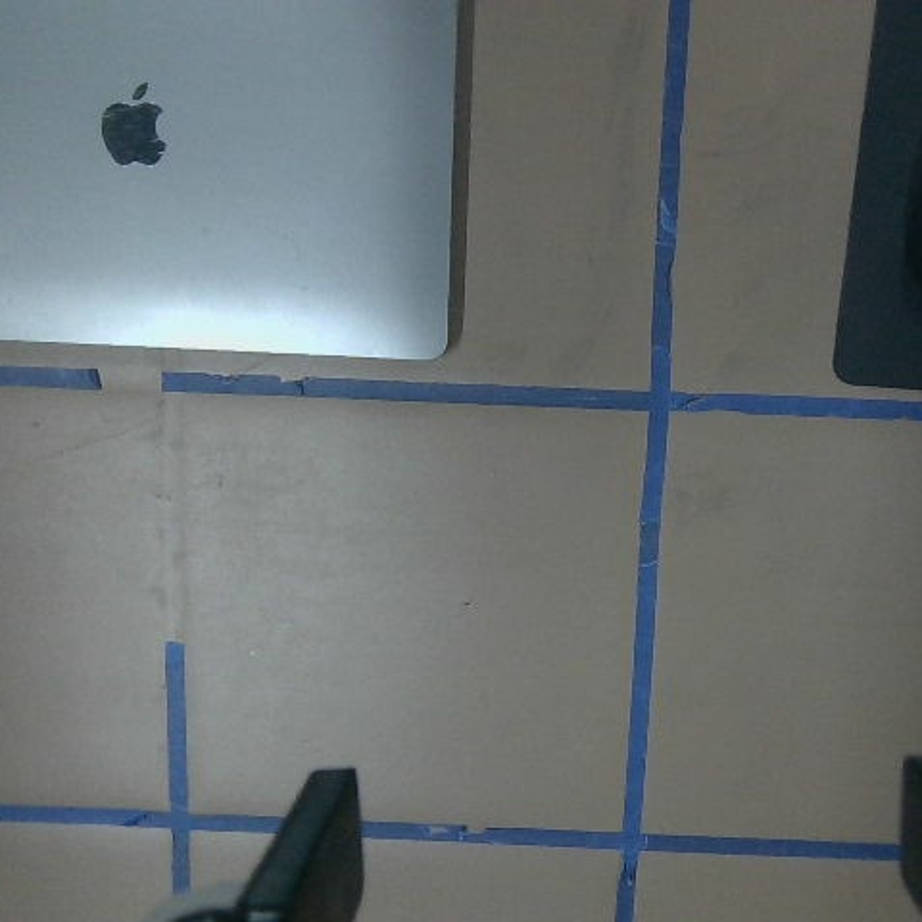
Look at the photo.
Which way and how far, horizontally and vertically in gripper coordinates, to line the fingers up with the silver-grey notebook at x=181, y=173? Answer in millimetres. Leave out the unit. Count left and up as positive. (193, 165)
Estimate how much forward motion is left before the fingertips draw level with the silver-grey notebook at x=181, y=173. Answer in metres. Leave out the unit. 0.286
